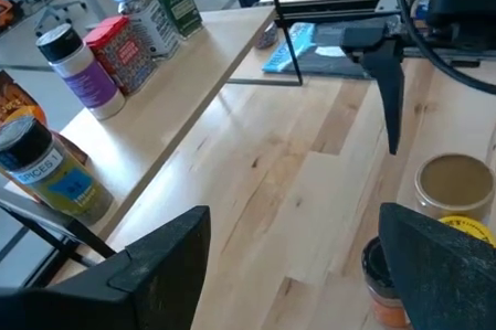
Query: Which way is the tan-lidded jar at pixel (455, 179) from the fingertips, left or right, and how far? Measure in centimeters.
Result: right 15.0
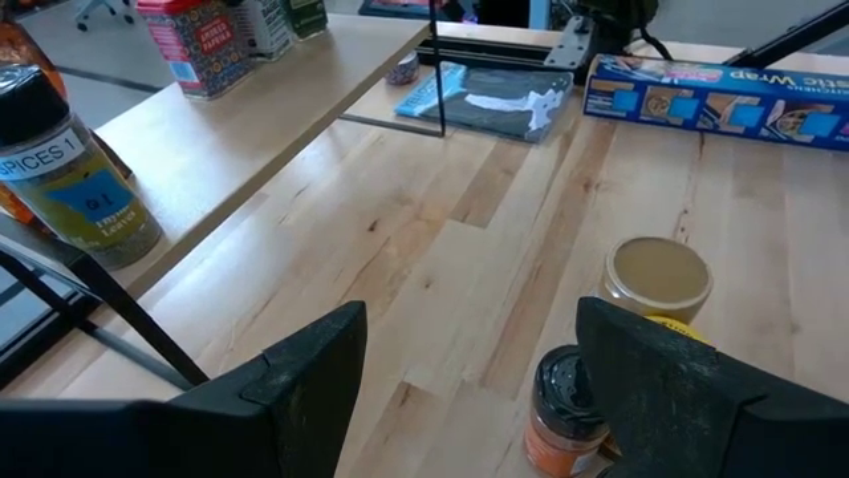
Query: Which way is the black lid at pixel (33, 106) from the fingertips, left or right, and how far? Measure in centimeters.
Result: left 18.7
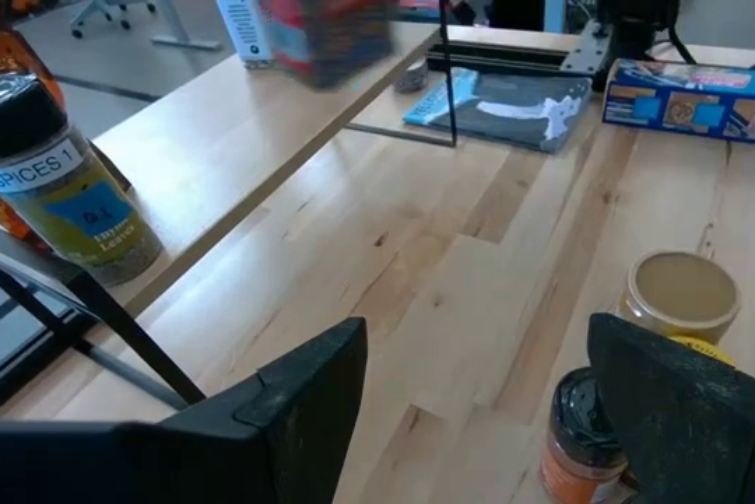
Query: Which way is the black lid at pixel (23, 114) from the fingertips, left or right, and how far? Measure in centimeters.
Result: left 18.5
